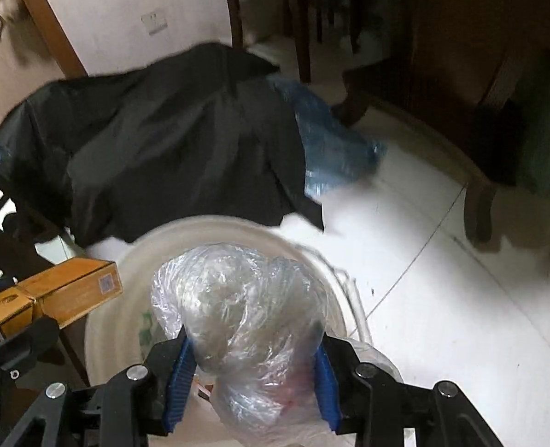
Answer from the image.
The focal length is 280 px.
(1) Where along the depth axis is the point at (348,394), counting from the camera? Reply in plain English.
Solution: Measured from the camera, the point at (348,394) is 66 mm away.
(2) distance camera the point at (132,185)
Reply in plain English.
Solution: The point at (132,185) lies at roughly 532 mm from the camera.
(3) please estimate depth for the point at (443,132)
Reply in plain English.
Solution: The camera is separated from the point at (443,132) by 527 mm.
(4) Please compare the point at (429,88) and the point at (273,55) and say which is nearer to the camera. Reply in plain English.
Solution: Between the point at (273,55) and the point at (429,88), the nearer to the camera turns out to be the point at (429,88).
(5) How distant is the point at (285,202) from the point at (203,172)? Reply in plain English.
Solution: Going straight from the point at (203,172) to the point at (285,202) covers 189 mm.
(6) How far does the camera sit from the point at (203,172)? Reply in plain English.
Solution: The point at (203,172) is at a depth of 575 mm.
